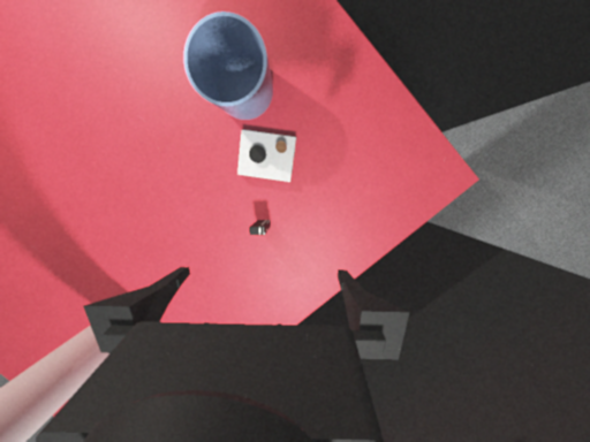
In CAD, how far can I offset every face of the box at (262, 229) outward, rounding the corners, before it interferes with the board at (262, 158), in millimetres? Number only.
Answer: 76
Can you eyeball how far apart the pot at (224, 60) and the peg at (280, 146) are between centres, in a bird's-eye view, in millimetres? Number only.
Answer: 118
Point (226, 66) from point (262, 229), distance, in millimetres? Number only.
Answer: 281
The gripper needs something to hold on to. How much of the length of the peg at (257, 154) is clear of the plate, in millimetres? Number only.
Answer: 8
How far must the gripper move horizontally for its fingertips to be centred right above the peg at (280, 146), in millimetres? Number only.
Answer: 120
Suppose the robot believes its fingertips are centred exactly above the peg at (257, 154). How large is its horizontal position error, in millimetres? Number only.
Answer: 121
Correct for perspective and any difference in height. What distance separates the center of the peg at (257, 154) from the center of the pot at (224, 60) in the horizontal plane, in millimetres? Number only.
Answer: 113
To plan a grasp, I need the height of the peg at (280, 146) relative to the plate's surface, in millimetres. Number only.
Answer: 13
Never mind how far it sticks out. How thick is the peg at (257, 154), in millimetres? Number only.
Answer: 29
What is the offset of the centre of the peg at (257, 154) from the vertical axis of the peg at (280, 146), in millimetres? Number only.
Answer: 42
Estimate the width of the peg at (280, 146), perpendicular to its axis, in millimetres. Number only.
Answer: 18
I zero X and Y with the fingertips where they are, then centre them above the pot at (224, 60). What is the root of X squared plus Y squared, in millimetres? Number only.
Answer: 232
